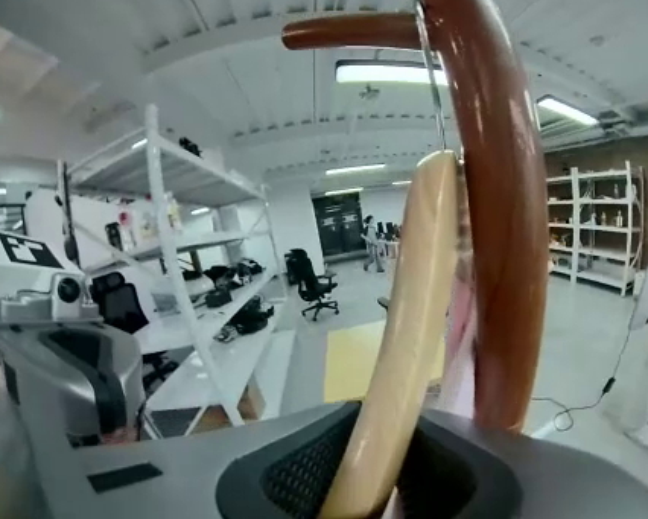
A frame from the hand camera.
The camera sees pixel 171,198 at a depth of 3.2 ft.
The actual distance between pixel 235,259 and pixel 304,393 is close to 5.9 ft.
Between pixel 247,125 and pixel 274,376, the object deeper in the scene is pixel 247,125.
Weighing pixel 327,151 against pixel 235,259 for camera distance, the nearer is pixel 235,259.
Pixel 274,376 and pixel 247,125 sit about 10.0 ft from each other.
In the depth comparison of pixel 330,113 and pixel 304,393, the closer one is pixel 304,393.
